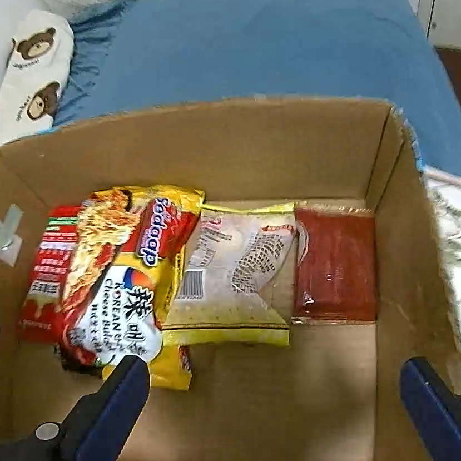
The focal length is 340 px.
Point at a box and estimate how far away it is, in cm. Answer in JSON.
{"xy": [221, 133], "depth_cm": 22.5}
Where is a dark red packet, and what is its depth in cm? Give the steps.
Location: (335, 266)
Edges: (335, 322), (337, 213)
Size in pixels = sqrt((337 - 335)**2 + (322 - 213)**2) = 109 px
Real size ~ 8.3 cm
Distance = focal length * real size / size in pixels = 340 * 8.3 / 109 = 25.9 cm
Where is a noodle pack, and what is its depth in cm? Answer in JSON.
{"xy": [126, 277], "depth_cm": 23.3}
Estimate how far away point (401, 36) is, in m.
0.797
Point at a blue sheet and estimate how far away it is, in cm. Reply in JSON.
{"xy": [265, 44], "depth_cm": 84.8}
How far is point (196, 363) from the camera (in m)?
0.242
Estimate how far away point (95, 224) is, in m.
0.253
